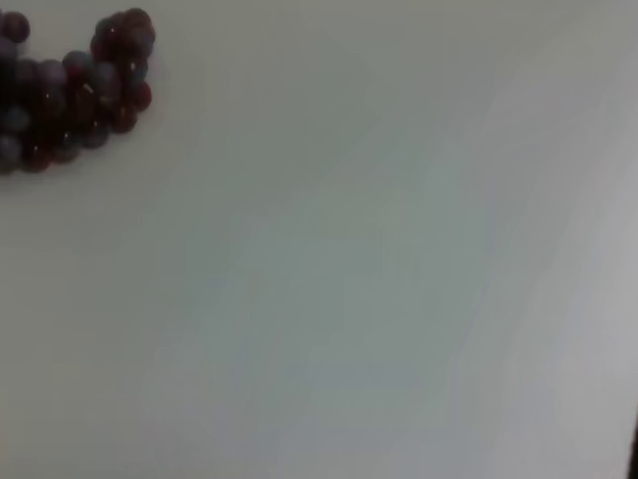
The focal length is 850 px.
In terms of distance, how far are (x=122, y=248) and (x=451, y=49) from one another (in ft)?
0.786

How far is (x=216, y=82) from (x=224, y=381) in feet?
0.676

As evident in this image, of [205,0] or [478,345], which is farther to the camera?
[205,0]

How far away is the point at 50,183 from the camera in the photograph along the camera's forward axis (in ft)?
1.575

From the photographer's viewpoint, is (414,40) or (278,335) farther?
(414,40)

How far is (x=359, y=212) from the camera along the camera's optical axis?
0.461 metres

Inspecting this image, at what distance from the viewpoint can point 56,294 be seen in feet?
1.427

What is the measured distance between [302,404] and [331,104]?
0.198 m

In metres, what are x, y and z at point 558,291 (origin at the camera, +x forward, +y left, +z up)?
(0.427, -0.121, -0.026)

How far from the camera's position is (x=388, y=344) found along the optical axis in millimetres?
412

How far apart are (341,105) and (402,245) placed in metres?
0.109

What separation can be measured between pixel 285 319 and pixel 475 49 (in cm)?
22.6

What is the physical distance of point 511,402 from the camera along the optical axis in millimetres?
391

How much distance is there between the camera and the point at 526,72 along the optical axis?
1.711ft

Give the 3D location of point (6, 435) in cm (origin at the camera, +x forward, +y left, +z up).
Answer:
(38.9, 14.3, -9.0)

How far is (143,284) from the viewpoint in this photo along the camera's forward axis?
1.434ft

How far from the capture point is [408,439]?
38.2 centimetres

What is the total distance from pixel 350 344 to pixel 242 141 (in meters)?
0.149

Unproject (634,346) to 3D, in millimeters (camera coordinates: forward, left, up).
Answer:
(406, -151, -51)

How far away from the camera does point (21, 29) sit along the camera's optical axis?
51.4 cm
